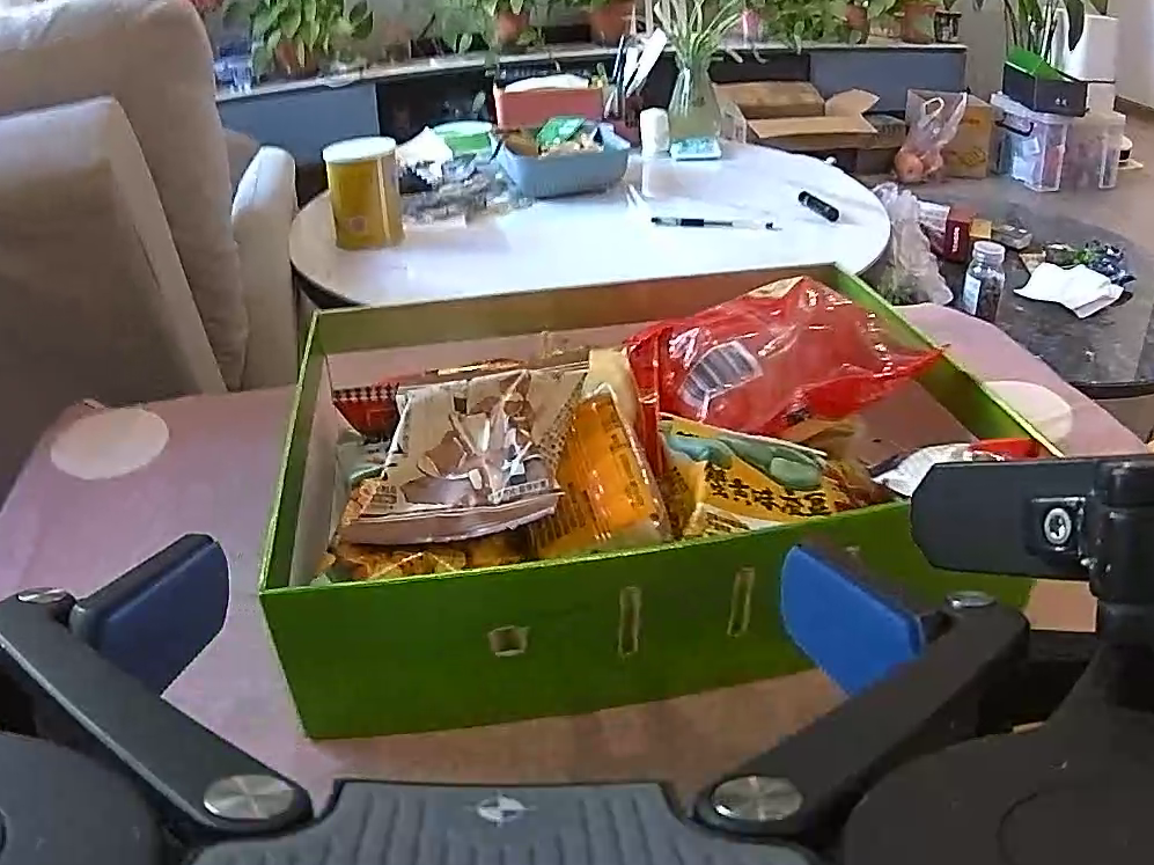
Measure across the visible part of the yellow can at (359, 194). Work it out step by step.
Actual size ≈ 8.3 cm
Edge pixels: (326, 198), (398, 191)
Size in the image = √((398 - 326)² + (198 - 191)²) = 72 px
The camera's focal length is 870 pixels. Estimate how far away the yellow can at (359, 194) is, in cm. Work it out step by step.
Distance = focal length · actual size / size in the image = 870 · 8.3 / 72 = 100.3 cm
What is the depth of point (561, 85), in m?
1.300
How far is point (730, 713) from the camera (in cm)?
26.4
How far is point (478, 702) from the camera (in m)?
0.263
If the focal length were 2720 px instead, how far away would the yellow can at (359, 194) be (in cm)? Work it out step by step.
Distance = focal length · actual size / size in the image = 2720 · 8.3 / 72 = 313.6 cm
